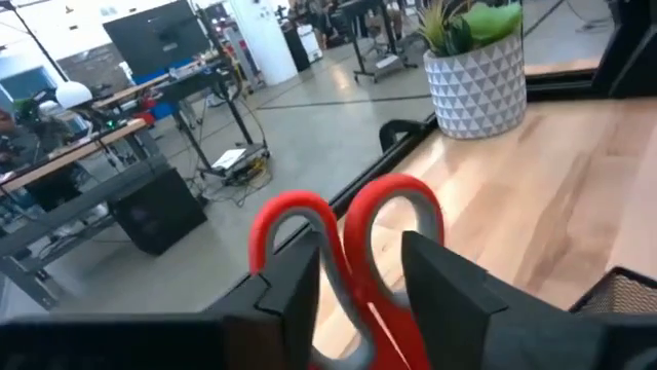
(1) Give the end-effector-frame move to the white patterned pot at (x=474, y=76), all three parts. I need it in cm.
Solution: Right 18.0 centimeters, up 4.4 centimeters and forward 37.1 centimeters
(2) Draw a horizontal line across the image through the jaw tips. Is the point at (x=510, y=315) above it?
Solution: No
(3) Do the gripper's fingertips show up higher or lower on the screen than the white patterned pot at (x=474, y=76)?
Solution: Lower
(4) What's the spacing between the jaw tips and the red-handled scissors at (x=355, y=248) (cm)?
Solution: Approx. 0.7 centimeters
